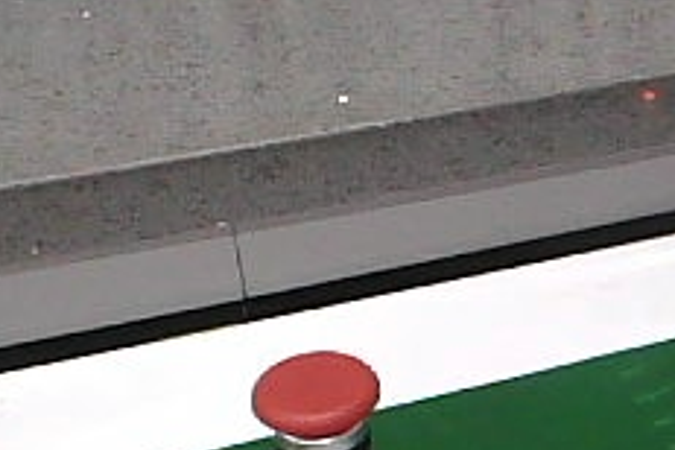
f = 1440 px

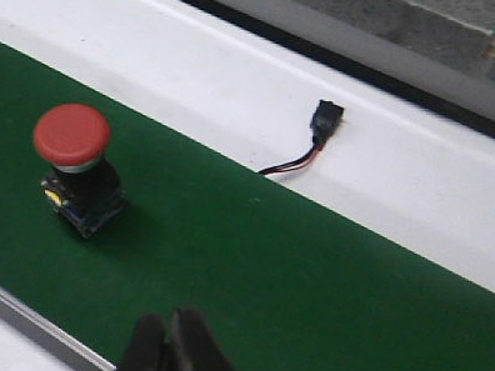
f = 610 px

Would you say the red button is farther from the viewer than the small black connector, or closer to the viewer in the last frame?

closer

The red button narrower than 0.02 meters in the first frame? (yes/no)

no

